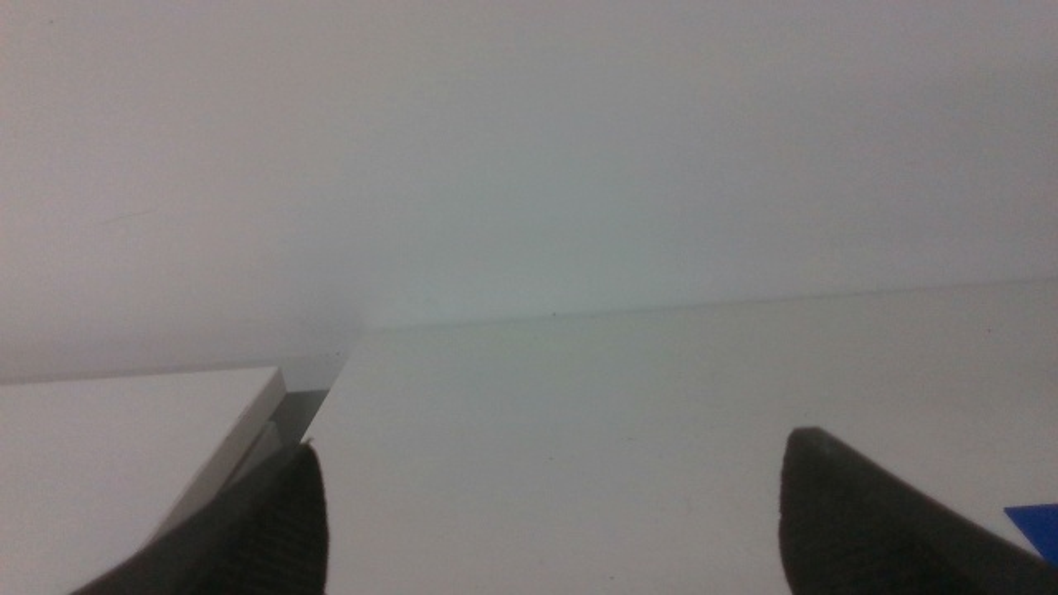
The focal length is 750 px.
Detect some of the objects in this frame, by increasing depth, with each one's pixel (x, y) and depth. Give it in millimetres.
- white table: [630, 453], 457 mm
- white table: [91, 471], 499 mm

